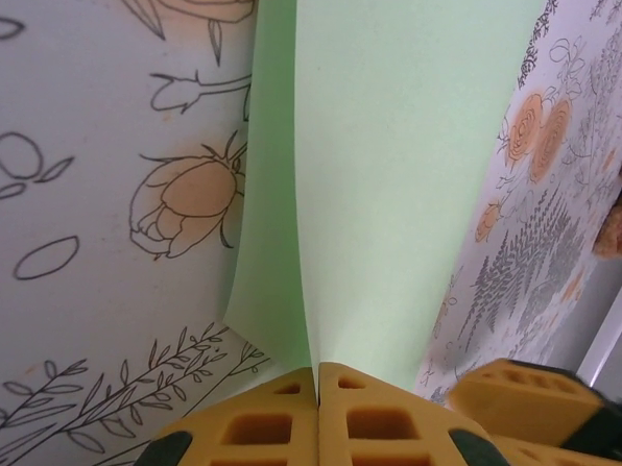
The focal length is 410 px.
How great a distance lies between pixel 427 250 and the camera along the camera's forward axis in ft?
0.454

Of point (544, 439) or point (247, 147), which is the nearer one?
point (247, 147)

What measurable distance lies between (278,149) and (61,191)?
0.035m

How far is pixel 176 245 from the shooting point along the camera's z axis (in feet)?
0.223

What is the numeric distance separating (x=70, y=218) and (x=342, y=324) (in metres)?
0.079

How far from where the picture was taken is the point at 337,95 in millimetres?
80

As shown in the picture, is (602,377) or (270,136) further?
(602,377)

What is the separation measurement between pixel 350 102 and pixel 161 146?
40 mm

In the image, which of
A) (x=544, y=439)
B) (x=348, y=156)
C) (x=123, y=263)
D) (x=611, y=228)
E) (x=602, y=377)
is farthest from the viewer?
(x=602, y=377)

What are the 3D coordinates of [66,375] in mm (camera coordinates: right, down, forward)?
(-38, 22, 63)

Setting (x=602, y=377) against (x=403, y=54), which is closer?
(x=403, y=54)

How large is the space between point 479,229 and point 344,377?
0.110 m

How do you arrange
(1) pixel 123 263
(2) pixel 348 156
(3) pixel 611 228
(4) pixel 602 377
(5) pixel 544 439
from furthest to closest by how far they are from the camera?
(4) pixel 602 377
(3) pixel 611 228
(5) pixel 544 439
(2) pixel 348 156
(1) pixel 123 263

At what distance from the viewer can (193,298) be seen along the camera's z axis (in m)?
0.075

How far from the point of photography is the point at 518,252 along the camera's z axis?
22.8 centimetres

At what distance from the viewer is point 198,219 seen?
69 millimetres

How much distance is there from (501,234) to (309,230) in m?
0.137

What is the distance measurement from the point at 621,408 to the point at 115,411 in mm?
204

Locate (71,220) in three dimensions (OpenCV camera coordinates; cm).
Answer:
(-3.2, -0.2, 5.4)

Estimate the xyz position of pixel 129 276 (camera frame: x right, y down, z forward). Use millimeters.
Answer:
(-28, 7, 64)

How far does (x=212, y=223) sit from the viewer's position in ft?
0.234

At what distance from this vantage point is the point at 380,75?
8.6cm

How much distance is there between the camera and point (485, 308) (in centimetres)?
22.7
